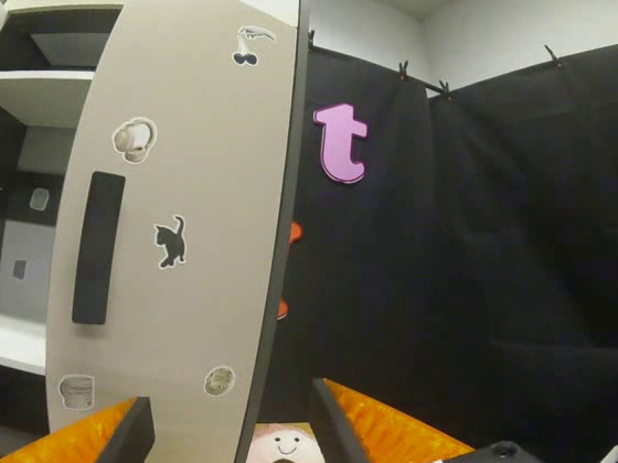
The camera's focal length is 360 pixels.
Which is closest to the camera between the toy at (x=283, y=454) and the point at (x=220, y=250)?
The point at (x=220, y=250)
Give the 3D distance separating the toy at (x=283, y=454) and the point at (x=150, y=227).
57.7 cm
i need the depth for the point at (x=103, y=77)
36.6 cm
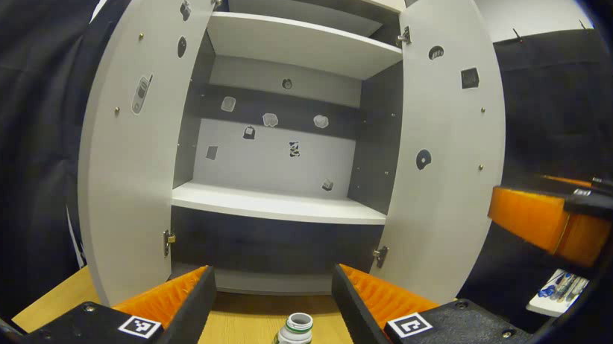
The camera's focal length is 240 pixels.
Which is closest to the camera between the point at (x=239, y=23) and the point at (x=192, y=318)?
The point at (x=192, y=318)
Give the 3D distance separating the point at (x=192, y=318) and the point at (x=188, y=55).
42.7 cm
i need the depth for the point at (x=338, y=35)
45.6 cm
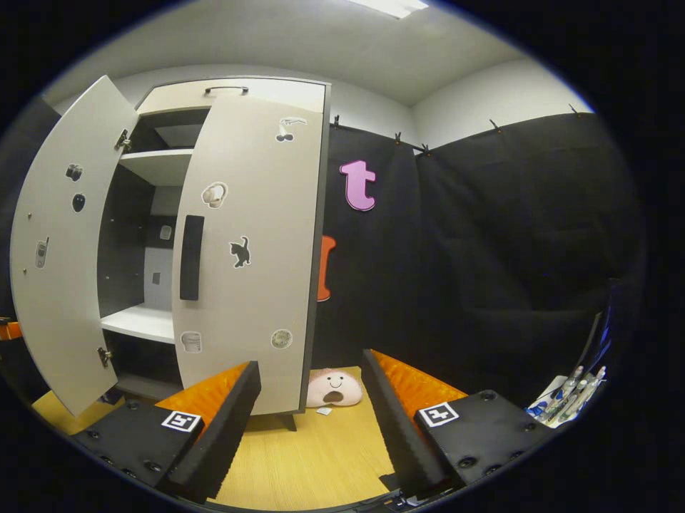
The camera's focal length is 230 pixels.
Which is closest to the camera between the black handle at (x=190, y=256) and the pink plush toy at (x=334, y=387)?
The black handle
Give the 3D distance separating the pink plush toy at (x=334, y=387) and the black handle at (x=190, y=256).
60.5 cm
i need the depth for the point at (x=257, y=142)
40.7 cm
